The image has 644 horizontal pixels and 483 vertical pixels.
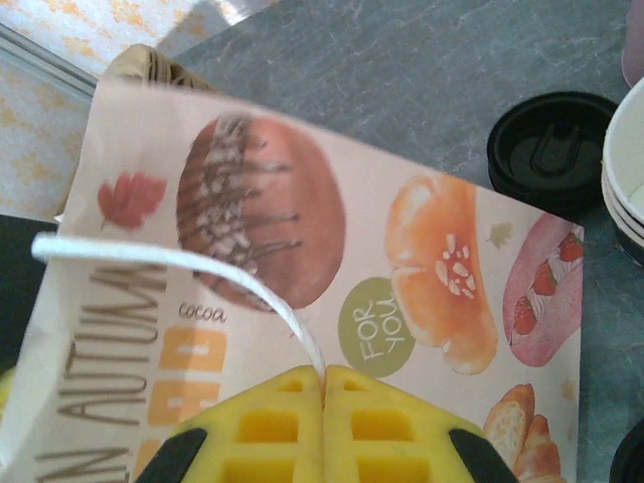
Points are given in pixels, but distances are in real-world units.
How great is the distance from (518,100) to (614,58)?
0.072 m

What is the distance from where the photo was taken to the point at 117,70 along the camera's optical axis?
1.425 feet

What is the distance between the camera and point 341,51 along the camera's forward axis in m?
0.471

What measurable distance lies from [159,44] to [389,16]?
0.423m

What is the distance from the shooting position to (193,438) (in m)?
0.061

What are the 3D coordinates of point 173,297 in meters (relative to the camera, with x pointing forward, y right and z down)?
(0.124, -0.048, 0.019)

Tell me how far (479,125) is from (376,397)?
1.109ft

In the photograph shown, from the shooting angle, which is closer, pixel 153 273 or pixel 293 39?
pixel 153 273

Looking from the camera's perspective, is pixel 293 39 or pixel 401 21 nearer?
pixel 401 21

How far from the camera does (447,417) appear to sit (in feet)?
0.221

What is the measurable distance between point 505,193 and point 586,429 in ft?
0.559

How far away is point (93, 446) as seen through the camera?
107mm

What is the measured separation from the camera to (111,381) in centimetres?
11.2

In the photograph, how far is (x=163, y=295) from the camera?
122 millimetres

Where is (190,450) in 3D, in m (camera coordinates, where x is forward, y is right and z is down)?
(0.058, -0.020, 0.031)

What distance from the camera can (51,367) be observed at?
104 millimetres

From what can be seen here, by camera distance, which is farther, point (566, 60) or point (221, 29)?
point (221, 29)
